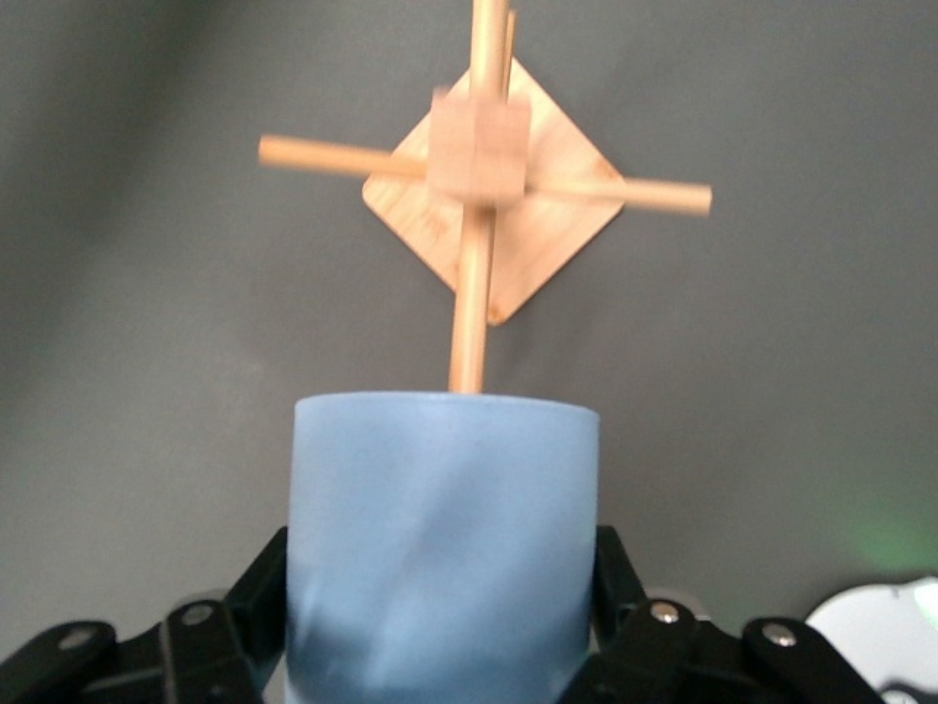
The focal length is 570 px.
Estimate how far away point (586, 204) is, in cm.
46.7
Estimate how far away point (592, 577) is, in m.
0.14
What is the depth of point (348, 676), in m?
0.11
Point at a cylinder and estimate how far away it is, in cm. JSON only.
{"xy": [441, 549], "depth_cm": 10.4}
